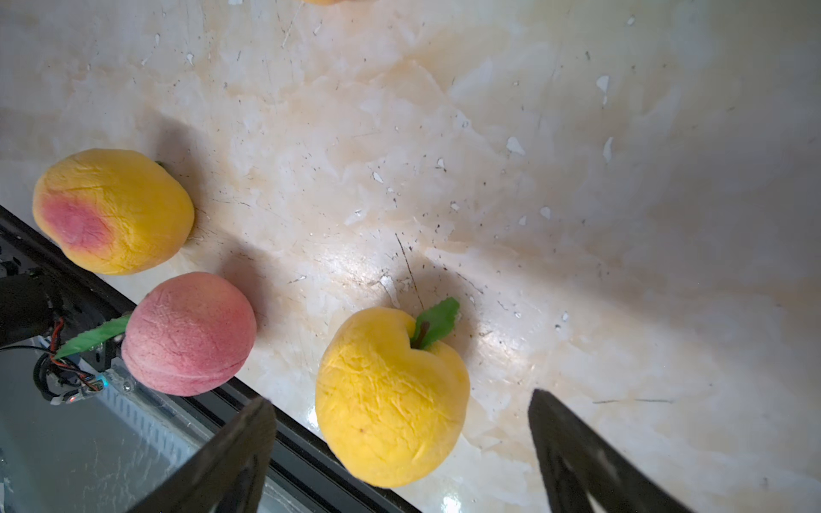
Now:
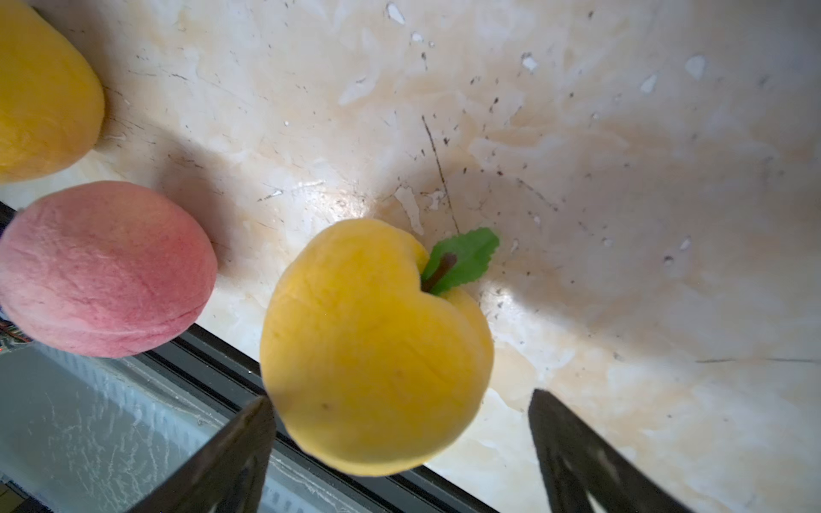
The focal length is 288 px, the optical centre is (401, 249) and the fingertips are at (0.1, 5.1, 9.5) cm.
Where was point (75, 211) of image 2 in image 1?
[178, 295]
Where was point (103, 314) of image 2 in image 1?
[187, 363]
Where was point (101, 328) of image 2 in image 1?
[183, 373]
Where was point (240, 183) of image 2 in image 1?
[278, 270]
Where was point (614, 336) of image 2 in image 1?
[534, 383]
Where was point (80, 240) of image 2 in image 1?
[181, 313]
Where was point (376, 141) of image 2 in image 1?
[368, 247]
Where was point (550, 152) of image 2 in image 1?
[474, 257]
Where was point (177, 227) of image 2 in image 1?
[235, 303]
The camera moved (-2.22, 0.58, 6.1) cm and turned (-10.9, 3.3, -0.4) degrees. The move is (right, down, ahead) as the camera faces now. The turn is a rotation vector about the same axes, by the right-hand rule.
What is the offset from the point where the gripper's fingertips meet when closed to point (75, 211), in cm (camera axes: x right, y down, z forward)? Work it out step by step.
Same point in image 1: (178, 295)
Lens distortion: small
With the camera's turn undone = (178, 295) rotated by (10.9, -3.3, 0.4) degrees = (153, 239)
Disparity in x = 153 - 75 = 78 px
Pixels from centre = 153 - 401 = -248 px
Depth = (focal length * move right - pixels from centre * move ahead) / disparity = (288 * (-2.22) - (-248) * 6.1) / 78 = (-639.36 - (-1512.8)) / 78 = 873.44 / 78 = 11.2 cm
Right of the camera ≈ -12.8 cm
Down from the camera ≈ -1.3 cm
From the fingertips = (right, down, depth) - fingertips = (-12.8, -1.3, 11.2) - (0.1, 5.1, 9.5) = (-12.9, -6.4, 1.7) cm
If I closed now, would that point be between the fingertips? no
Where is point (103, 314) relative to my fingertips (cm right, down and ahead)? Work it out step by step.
Same point in image 1: (187, 363)
Lens distortion: small
With the camera's turn undone = (187, 363) rotated by (10.9, -3.3, 0.4) degrees = (172, 305)
Disparity in x = 172 - 103 = 69 px
Pixels from centre = 172 - 401 = -229 px
Depth = (focal length * move right - pixels from centre * move ahead) / disparity = (288 * (-2.22) - (-229) * 6.1) / 69 = (-639.36 - (-1396.9)) / 69 = 757.54 / 69 = 11.0 cm
Right of the camera ≈ -11.4 cm
Down from the camera ≈ 2.3 cm
From the fingertips = (right, down, depth) - fingertips = (-11.4, 2.3, 11.0) - (0.1, 5.1, 9.5) = (-11.5, -2.8, 1.5) cm
If I closed now, would that point be between the fingertips? no
